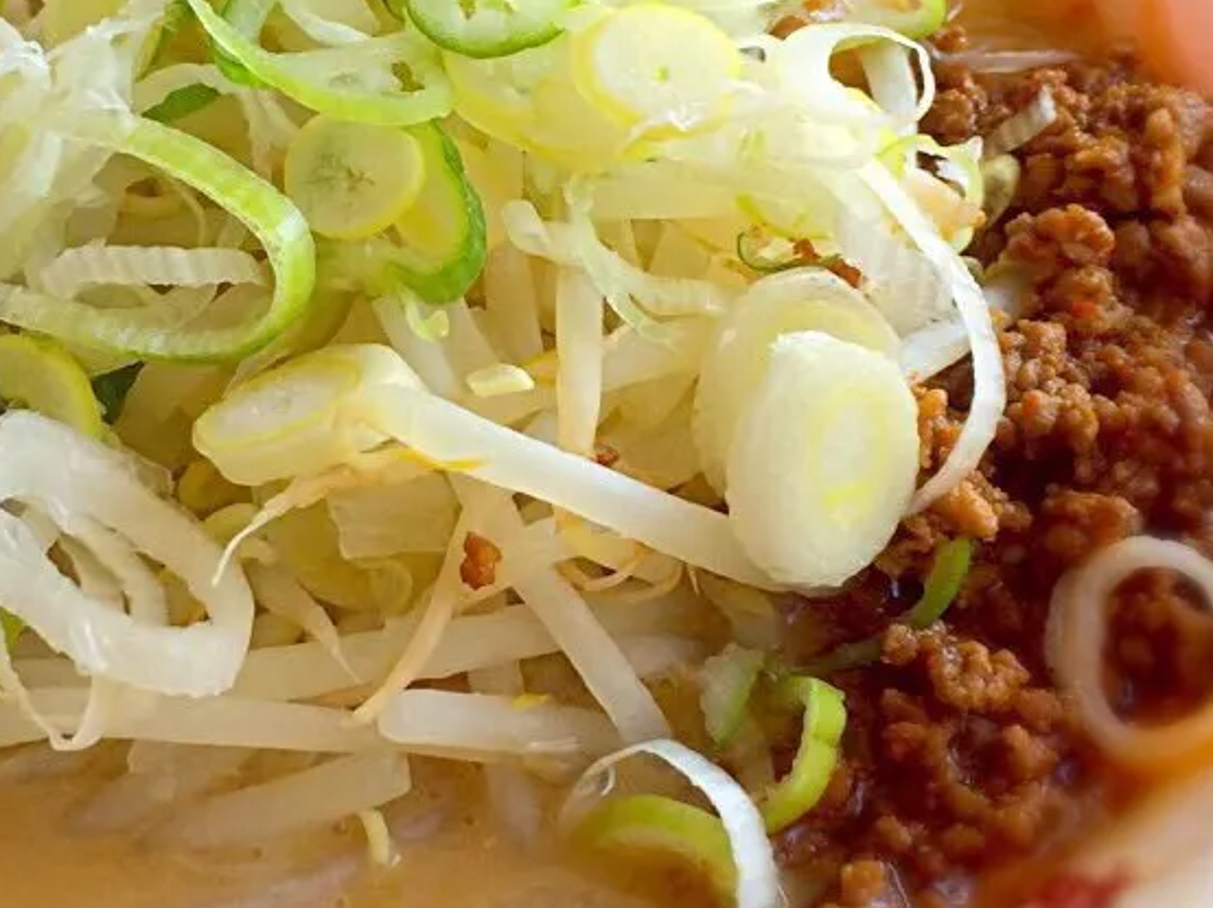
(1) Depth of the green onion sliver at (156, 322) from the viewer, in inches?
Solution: 11.3 inches
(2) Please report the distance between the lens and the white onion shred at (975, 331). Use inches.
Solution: 11.3 inches
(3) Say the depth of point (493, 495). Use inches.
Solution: 11.1 inches
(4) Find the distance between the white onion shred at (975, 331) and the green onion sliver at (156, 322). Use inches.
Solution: 3.1 inches
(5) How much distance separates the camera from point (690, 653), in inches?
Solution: 11.4 inches
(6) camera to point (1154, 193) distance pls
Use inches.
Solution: 11.7 inches
